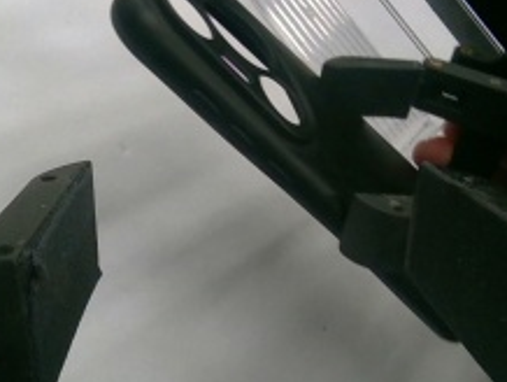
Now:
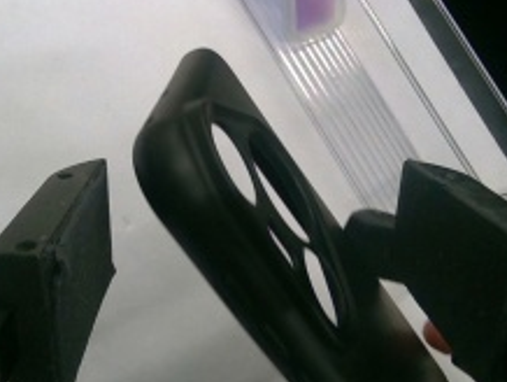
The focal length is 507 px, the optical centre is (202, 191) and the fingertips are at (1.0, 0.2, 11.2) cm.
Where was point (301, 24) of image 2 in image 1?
out of view
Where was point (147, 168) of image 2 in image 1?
[121, 22]
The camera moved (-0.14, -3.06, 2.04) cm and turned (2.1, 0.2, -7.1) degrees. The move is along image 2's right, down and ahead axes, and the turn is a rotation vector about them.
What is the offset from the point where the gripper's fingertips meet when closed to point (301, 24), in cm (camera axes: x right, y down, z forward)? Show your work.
Same point in image 1: out of view, so can't triangulate
Depth ≈ 34.3 cm
Right of the camera = (x − centre x) × depth / focal length = (301 − 202) × 34.3 / 507 = 6.7 cm
Down from the camera = (y − centre y) × depth / focal length = (24 − 191) × 34.3 / 507 = -11.3 cm
From the fingertips = (right, down, depth) − fingertips = (6.7, -11.3, 34.3) − (1.0, 0.2, 11.2) = (5.7, -11.5, 23.1) cm
Between the fingers? no
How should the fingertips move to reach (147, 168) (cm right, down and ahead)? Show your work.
Same point in image 1: (121, 22)
Lens distortion: small
With the camera's turn undone = (121, 22) rotated by (-2.1, -0.2, 7.1) degrees = (140, 34)
Disparity in y = 34 − 168 = -134 px
Pixels from centre = 34 − 191 = -157 px
Depth = (focal length × move down − pixels from centre × move ahead) / disparity = (507 × (-3.06) − (-157) × 2.04) / (-134) = (-1551.42 − (-320.28)) / (-134) = -1231.14 / (-134) = 9.2 cm
Right of the camera = (x − centre x) × depth / focal length = (147 − 202) × 9.2 / 507 = -1.0 cm
Down from the camera = (y − centre y) × depth / focal length = (168 − 191) × 9.2 / 507 = -0.4 cm
From the fingertips = (right, down, depth) − fingertips = (-1.0, -0.4, 9.2) − (1.0, 0.2, 11.2) = (-2.0, -0.6, -2.0) cm
Between the fingers? maybe
